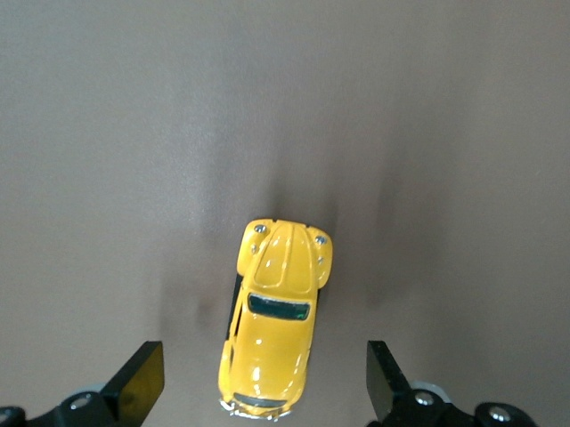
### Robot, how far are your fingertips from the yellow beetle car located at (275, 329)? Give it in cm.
1.0 cm.

